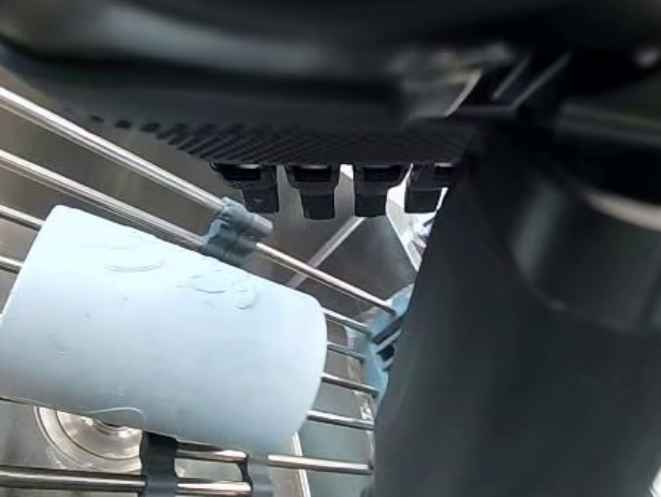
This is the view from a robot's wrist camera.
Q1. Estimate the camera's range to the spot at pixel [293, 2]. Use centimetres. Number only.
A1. 4.3

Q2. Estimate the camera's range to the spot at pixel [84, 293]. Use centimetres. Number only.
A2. 14.4

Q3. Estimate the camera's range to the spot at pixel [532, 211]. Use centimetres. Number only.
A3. 4.3

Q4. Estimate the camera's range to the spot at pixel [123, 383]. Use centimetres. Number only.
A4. 14.6

